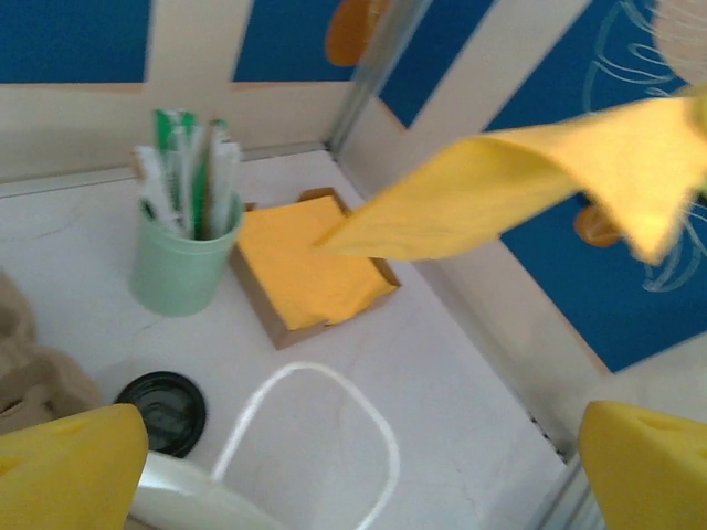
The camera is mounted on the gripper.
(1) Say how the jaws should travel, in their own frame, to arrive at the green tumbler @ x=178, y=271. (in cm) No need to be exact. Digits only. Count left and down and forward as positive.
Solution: [+19, +14, +35]
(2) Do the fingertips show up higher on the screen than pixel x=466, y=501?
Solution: yes
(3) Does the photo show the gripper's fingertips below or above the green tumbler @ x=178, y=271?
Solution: below
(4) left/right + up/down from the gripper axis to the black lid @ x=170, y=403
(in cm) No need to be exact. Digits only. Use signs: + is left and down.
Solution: [+19, +25]
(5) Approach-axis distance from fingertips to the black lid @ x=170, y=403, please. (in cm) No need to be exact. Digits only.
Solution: 27
